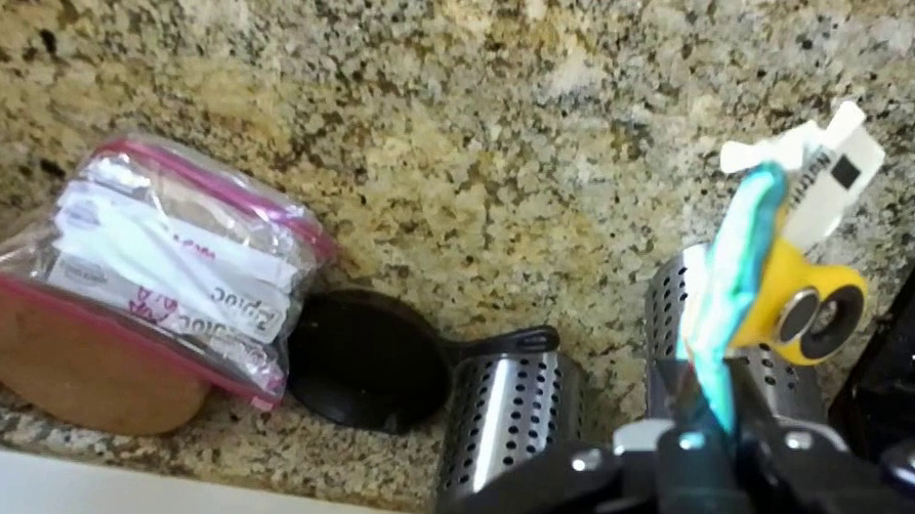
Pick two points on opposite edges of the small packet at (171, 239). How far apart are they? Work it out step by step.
True span ≈ 14.3 cm
Edges: (125, 341), (208, 158)
Span in the image = sqrt((208 - 125)^2 + (341 - 158)^2) = 201 px
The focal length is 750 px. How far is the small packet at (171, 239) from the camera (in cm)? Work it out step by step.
Depth = focal length * true span / span in the image = 750 * 14.3 / 201 = 53.4 cm
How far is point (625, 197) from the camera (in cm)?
55.1
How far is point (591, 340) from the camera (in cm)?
65.0
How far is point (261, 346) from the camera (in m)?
0.558
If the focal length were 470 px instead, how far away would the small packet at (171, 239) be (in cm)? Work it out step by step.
Depth = focal length * true span / span in the image = 470 * 14.3 / 201 = 33.4 cm
